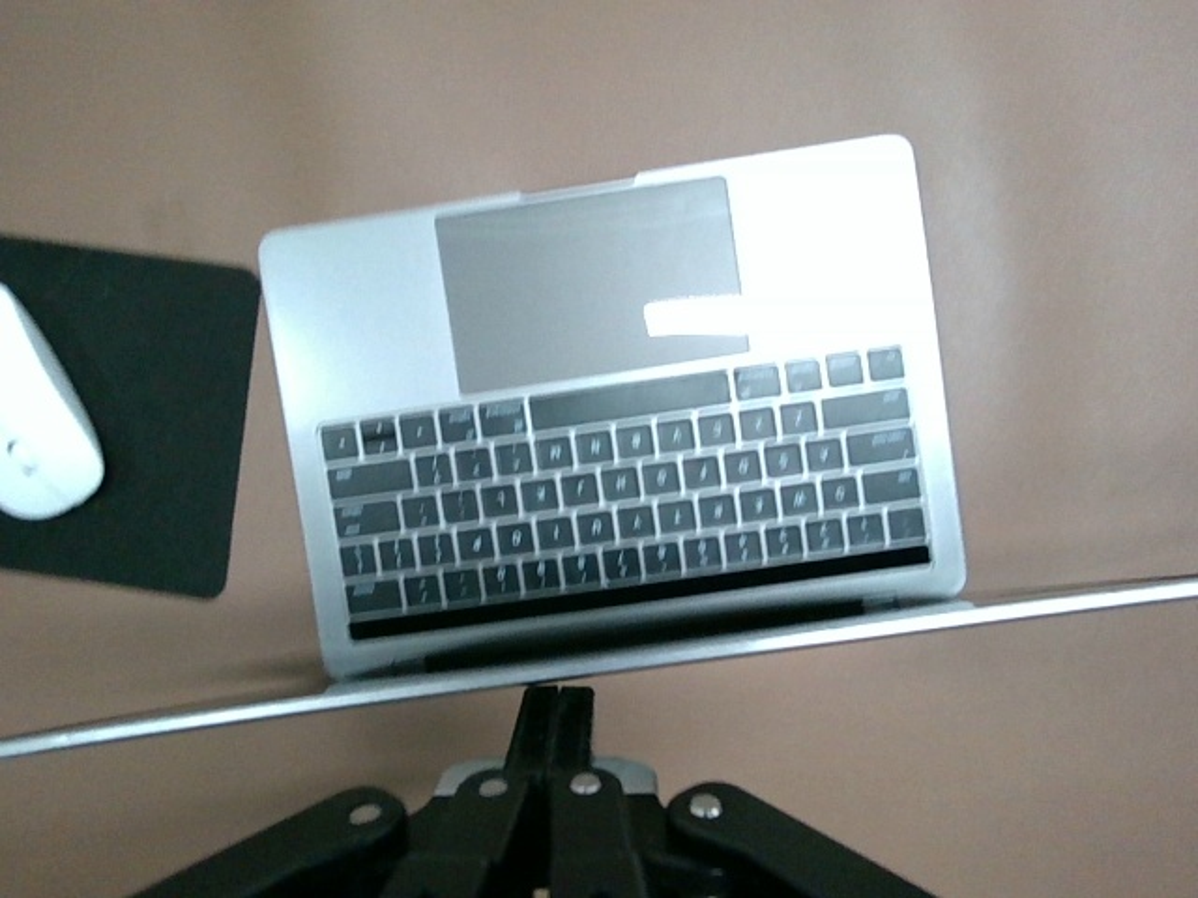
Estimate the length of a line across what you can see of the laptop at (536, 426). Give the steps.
Real size ≈ 30.3 cm
Opposite edges: (293, 463), (939, 365)
Apparent size = √((939 - 293)² + (463 - 365)²) = 653 px
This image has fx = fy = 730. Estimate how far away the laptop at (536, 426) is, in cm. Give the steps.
Depth = focal length × real size / apparent size = 730 × 30.3 / 653 = 33.9 cm
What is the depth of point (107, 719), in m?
0.353
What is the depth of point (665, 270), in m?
0.332
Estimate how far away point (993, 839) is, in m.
0.341
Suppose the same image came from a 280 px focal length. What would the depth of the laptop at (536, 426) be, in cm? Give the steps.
Depth = focal length × real size / apparent size = 280 × 30.3 / 653 = 13.0 cm
